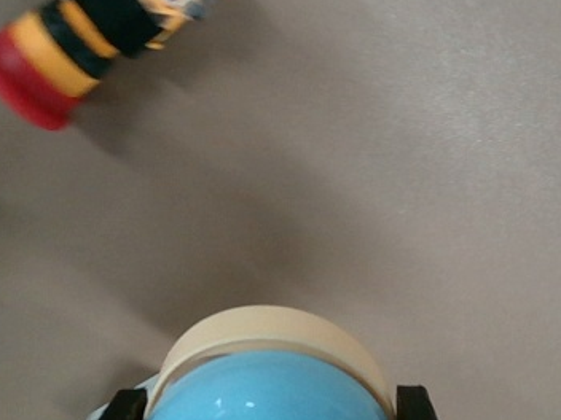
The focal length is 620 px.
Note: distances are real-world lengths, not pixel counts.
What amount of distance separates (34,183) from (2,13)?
61 millimetres

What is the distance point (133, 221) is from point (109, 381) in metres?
0.07

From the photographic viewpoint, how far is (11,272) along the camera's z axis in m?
0.24

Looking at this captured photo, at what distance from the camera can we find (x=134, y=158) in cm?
22.8

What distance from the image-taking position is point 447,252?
0.23 meters

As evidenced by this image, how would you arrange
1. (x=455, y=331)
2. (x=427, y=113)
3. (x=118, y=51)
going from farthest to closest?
(x=455, y=331)
(x=427, y=113)
(x=118, y=51)

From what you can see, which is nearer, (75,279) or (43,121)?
(43,121)

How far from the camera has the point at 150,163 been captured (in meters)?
0.23

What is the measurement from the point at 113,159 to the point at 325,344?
0.12m

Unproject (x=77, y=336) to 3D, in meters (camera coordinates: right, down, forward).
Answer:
(-0.080, 0.050, 0.249)

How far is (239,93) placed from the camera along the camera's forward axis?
0.720ft

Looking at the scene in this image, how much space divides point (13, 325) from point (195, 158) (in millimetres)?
101

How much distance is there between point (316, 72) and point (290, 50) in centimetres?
1.2

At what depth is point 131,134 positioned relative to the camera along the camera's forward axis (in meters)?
0.23

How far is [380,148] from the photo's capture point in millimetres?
223

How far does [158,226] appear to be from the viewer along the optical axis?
23.5 cm

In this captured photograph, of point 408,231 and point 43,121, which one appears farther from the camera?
point 408,231

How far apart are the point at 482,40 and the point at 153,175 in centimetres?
12.7

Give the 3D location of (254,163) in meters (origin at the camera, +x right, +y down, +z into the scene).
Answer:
(-0.009, -0.017, 0.226)

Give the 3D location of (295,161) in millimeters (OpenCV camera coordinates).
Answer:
(6, -18, 225)

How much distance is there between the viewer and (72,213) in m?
0.23

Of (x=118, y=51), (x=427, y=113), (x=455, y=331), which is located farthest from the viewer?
(x=455, y=331)

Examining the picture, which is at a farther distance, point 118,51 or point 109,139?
point 109,139
